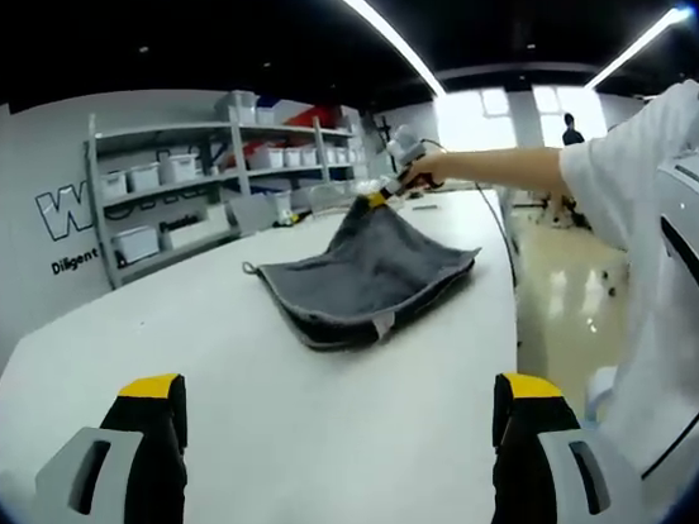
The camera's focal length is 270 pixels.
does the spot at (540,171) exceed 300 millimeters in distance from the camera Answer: yes
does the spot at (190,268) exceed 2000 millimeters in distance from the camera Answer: no
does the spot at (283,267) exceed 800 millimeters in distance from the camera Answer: no
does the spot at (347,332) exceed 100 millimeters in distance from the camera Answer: yes
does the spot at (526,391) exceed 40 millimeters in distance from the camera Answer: yes
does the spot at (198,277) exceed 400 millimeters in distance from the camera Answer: yes
